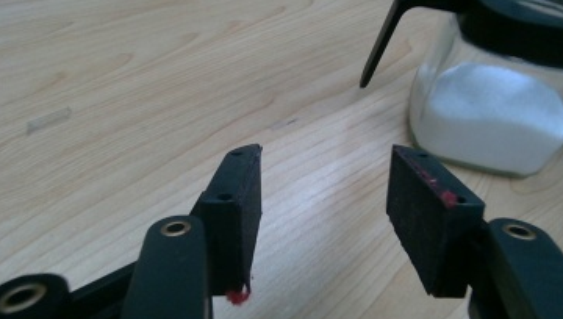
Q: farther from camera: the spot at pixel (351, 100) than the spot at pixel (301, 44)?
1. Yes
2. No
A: 2.
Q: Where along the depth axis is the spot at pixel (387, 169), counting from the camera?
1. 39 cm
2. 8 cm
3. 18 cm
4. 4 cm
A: 3.
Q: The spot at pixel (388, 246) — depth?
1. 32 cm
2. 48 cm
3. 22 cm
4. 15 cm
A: 4.
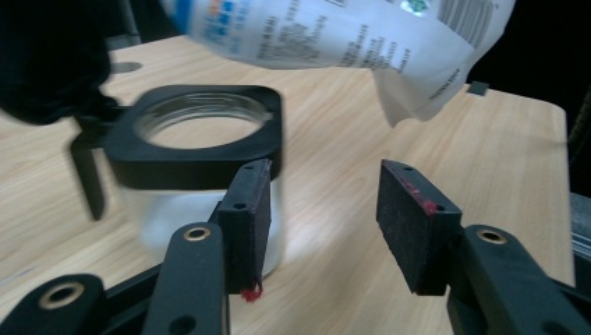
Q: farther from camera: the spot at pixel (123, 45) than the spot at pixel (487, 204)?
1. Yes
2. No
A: 1.
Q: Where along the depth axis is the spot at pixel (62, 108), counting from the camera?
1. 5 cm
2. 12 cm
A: 2.
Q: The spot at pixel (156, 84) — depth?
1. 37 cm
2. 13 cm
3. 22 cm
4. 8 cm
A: 1.
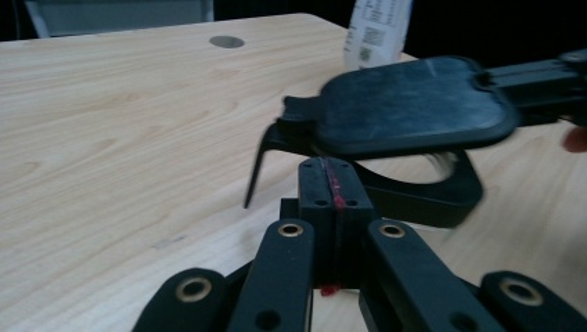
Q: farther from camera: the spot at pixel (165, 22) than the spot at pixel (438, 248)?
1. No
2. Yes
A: 2.
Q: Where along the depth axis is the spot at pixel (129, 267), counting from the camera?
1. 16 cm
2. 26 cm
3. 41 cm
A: 1.
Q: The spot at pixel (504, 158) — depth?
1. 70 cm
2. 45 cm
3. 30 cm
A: 3.
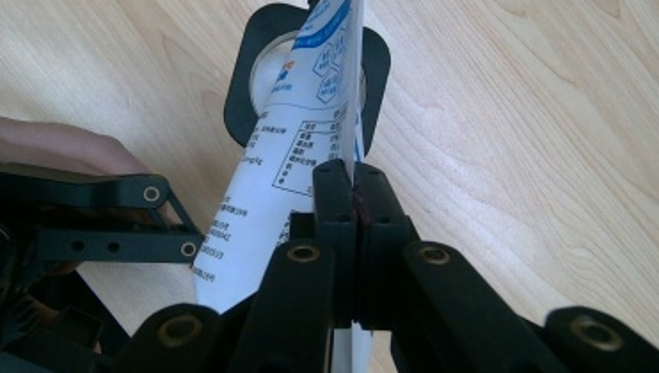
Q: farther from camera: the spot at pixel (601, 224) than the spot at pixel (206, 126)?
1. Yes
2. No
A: 1.
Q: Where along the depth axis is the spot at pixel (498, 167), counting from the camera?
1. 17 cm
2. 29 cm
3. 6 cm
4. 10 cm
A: 2.
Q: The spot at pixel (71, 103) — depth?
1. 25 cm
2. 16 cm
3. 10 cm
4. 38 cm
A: 1.
